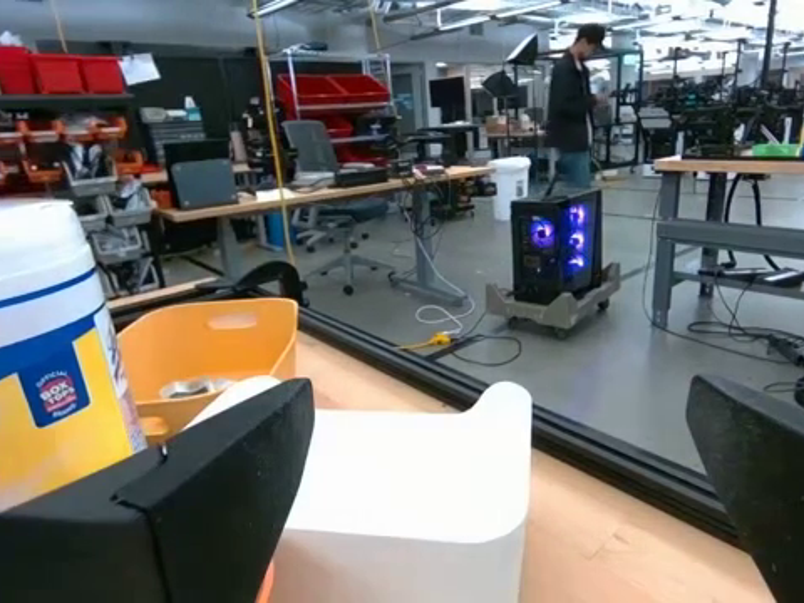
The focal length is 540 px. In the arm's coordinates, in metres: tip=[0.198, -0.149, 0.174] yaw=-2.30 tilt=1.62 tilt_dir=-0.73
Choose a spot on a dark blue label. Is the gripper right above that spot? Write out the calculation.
Dark blue label: pixel (51, 379)
Spot straight below the gripper: below the picture
Gap right in the picture ≈ -0.133 m
Gap up in the picture ≈ 0.051 m
Picture right, in the arm's axes = (cos(yaw), sin(yaw)) = (cos(-2.30), sin(-2.30)) = (-0.666, -0.746)
Picture up, in the arm's axes = (-sin(yaw), cos(yaw)) = (0.746, -0.666)
Move = gap right * picture right + gap up * picture up = -0.133 * (-0.666, -0.746) + 0.051 * (0.746, -0.666) = (0.127, 0.065) m
Goal = tip + move = (0.198, -0.149) + (0.127, 0.065) = (0.325, -0.084) m
Length of the move = sqrt(0.127^2 + 0.065^2) = 0.143 m
Lined up (within 0.02 m)? 0.143 >= 0.02, so no
